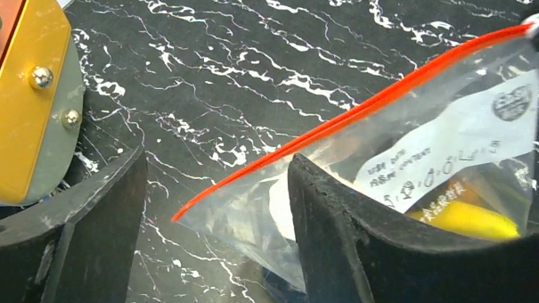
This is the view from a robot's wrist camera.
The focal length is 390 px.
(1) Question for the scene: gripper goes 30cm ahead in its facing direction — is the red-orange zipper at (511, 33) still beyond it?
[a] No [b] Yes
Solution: a
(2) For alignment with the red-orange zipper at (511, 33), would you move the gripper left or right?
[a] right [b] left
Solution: a
